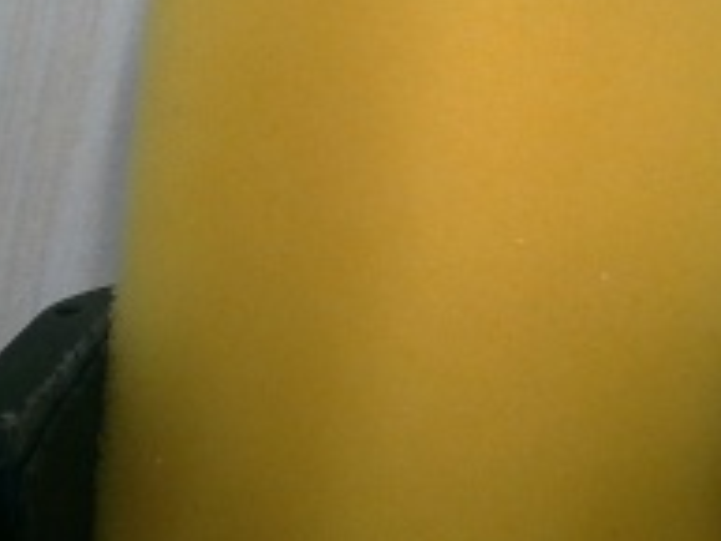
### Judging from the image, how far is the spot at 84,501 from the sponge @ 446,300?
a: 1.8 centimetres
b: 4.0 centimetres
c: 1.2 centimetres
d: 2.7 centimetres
b

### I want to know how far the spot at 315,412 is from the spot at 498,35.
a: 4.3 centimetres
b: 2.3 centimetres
a

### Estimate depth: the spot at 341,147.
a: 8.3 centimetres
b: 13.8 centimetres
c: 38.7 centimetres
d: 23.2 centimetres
a

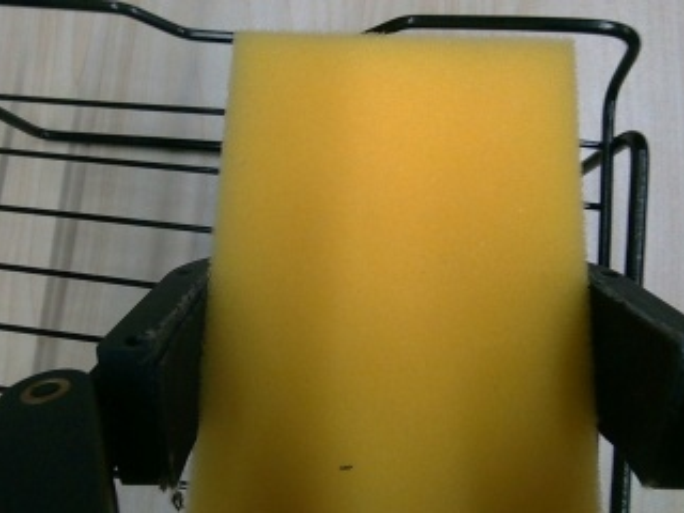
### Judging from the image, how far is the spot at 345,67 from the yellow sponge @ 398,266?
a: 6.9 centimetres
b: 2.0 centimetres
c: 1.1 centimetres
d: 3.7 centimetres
d

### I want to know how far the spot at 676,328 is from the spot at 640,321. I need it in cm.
0.5 centimetres

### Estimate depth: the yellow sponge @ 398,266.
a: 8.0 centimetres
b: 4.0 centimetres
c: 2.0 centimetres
a

